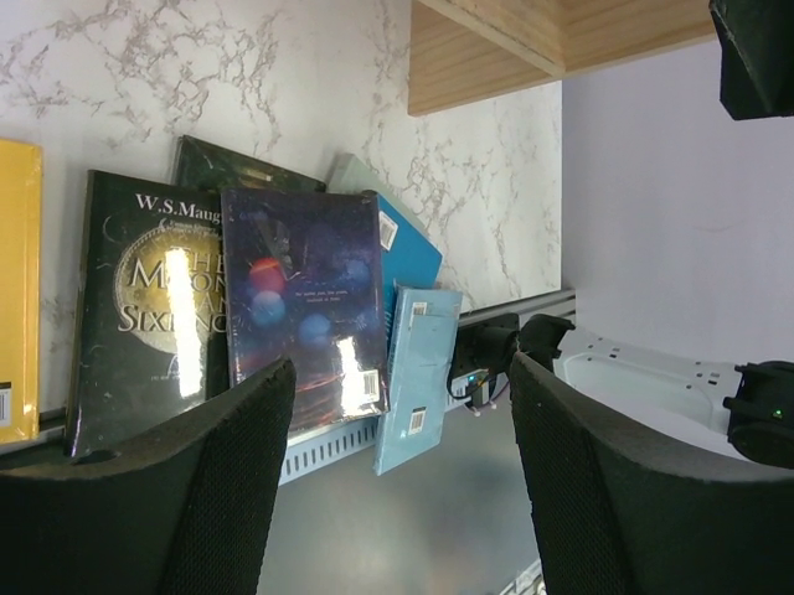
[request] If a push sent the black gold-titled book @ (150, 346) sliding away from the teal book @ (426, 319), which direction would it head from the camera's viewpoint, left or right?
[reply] left
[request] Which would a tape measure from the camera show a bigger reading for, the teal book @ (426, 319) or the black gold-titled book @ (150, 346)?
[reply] the teal book
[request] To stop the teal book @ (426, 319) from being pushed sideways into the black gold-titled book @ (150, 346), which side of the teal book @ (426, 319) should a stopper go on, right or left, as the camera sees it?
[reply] left
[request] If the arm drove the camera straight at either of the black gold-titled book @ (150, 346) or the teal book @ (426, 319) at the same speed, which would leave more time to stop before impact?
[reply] the teal book
